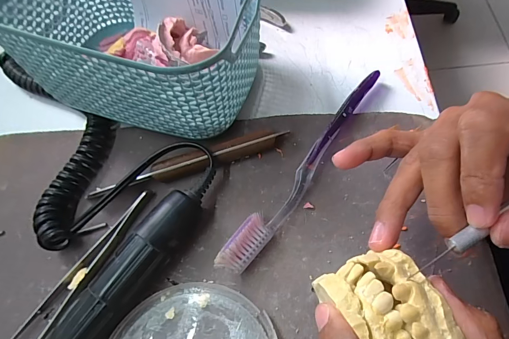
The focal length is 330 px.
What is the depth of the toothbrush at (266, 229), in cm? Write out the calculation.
Edge pixels: (380, 73), (217, 268)
Real span parallel to the image plane ~ 18.0 cm
Apparent span = sqrt((380 - 217)**2 + (268 - 73)**2) = 254 px
Distance from the camera = focal length * real span / apparent span = 330 * 18.0 / 254 = 23.4 cm
